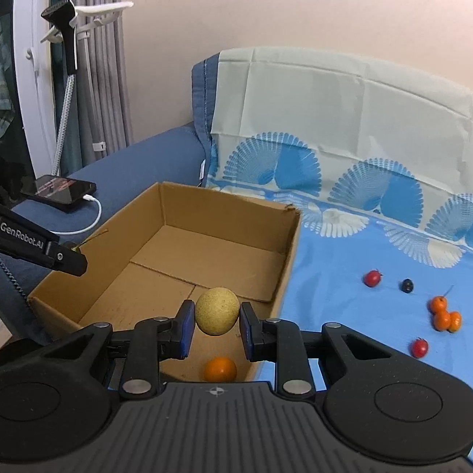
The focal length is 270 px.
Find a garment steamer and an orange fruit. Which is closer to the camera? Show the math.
Garment steamer: pixel (69, 55), depth ≈ 57.3 cm
Orange fruit: pixel (220, 368), depth ≈ 28.2 cm
Depths: 28.2 < 57.3
Answer: orange fruit
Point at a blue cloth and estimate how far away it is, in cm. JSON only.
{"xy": [348, 291], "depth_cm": 44.9}
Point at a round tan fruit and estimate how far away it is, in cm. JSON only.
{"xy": [217, 310], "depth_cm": 12.7}
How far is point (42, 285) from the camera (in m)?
0.291
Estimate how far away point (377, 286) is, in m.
0.453
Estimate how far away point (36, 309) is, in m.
0.276
